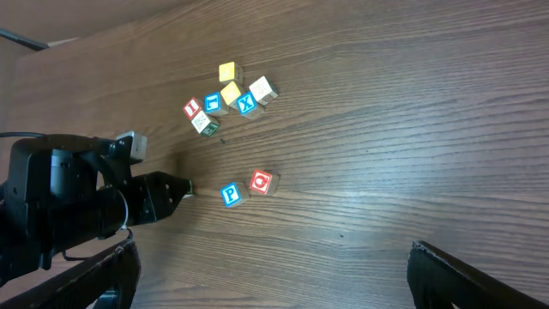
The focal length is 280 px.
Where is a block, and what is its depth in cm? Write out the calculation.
Location: (235, 196)
Endpoints: (229, 183), (239, 204)
Size in the image = sqrt((239 - 229)^2 + (204 - 183)^2) = 23 px
True size: about 3.5 cm
Depth = focal length * true size / size in the image = 280 * 3.5 / 23 = 42.6 cm
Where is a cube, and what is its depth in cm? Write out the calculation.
Location: (216, 107)
Endpoints: (217, 92), (217, 115)
Size in the image = 115 - 92 = 23 px
True size: about 3.8 cm
Depth = focal length * true size / size in the image = 280 * 3.8 / 23 = 46.3 cm
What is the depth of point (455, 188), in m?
0.34
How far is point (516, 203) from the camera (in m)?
0.31
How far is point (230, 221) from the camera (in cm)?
45.7
